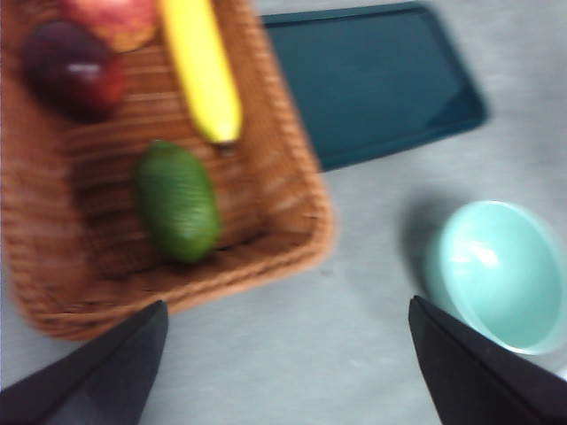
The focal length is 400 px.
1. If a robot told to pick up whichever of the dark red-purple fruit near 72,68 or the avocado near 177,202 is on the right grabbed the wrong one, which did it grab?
The dark red-purple fruit
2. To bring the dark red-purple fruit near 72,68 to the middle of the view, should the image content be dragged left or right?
Right
